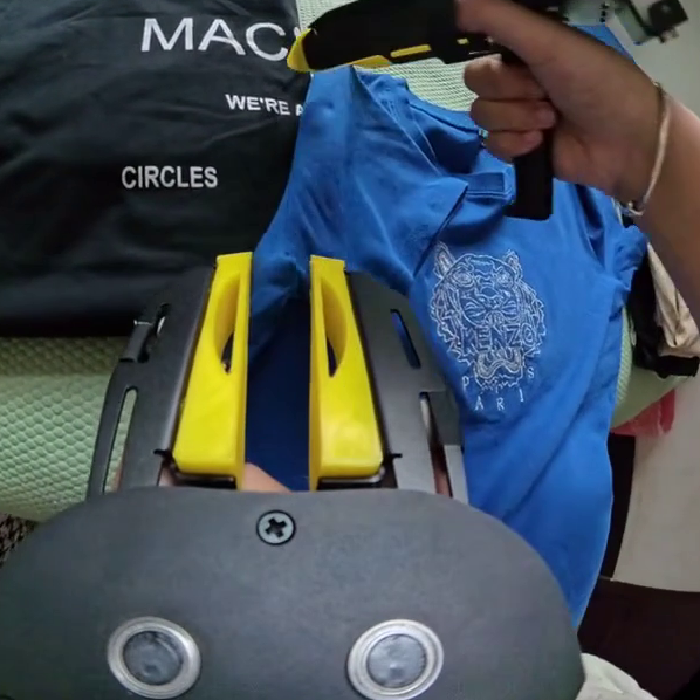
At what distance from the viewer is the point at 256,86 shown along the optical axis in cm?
17.2

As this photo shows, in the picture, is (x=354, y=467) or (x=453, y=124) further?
(x=453, y=124)

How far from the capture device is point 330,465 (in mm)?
71

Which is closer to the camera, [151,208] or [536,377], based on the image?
[151,208]

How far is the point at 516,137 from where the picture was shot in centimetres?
13.1

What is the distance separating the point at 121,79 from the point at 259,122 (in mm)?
100

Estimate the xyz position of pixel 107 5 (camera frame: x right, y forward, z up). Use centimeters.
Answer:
(-17.0, 10.4, 25.0)

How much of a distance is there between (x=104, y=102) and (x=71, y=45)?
2.63 inches

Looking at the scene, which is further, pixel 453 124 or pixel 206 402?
pixel 453 124

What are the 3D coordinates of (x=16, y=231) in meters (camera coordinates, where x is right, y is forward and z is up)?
(-0.182, 0.111, 0.056)

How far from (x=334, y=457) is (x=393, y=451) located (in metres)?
0.014

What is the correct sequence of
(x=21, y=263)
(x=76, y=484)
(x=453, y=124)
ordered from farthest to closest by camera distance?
(x=453, y=124) → (x=76, y=484) → (x=21, y=263)

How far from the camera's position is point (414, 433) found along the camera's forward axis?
0.079 meters

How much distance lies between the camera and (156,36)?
0.130 meters

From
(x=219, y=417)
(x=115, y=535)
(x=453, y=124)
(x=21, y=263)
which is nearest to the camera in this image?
(x=115, y=535)

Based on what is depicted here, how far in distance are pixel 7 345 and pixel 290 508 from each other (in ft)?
0.705

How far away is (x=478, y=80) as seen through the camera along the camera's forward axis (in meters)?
0.115

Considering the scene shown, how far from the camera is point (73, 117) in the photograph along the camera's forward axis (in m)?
0.111

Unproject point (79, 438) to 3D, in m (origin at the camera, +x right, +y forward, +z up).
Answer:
(-0.157, 0.154, -0.063)

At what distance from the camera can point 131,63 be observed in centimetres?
12.4

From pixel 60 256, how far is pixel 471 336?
0.278 m

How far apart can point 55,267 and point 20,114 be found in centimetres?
10.3

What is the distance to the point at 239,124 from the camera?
169 mm
